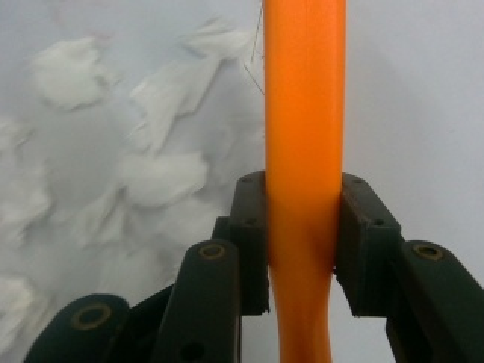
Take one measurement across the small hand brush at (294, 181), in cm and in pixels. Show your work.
True size: about 2.1 cm
Edge pixels: (265, 181), (341, 181)
Size in pixels = 341 - 265 = 76 px
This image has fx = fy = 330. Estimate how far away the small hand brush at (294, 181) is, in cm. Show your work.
Distance = focal length * true size / size in pixels = 330 * 2.1 / 76 = 9.1 cm
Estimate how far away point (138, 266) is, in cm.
19.1
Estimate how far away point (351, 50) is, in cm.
23.5
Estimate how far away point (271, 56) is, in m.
0.082
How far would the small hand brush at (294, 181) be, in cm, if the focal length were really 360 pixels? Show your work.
Distance = focal length * true size / size in pixels = 360 * 2.1 / 76 = 9.9 cm
